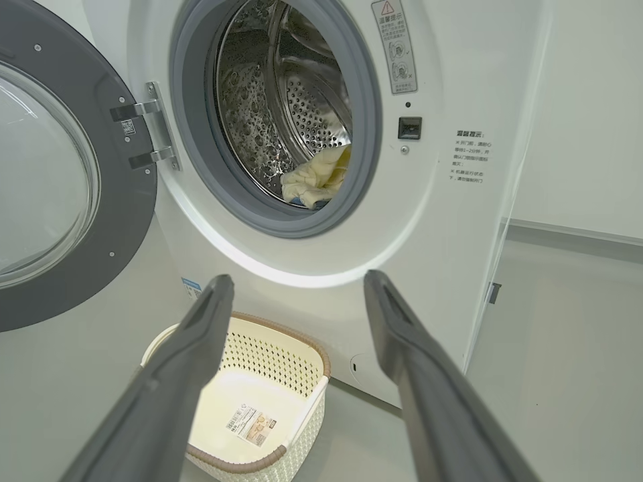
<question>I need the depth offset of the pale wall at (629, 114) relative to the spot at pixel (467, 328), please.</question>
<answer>About 290 mm further away.</answer>
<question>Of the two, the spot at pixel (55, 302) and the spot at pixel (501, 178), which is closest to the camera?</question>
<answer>The spot at pixel (501, 178) is in front.</answer>
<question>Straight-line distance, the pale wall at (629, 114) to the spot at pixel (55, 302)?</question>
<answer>I get 1105 mm.</answer>
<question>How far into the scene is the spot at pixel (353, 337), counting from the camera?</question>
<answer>That's 508 mm.</answer>
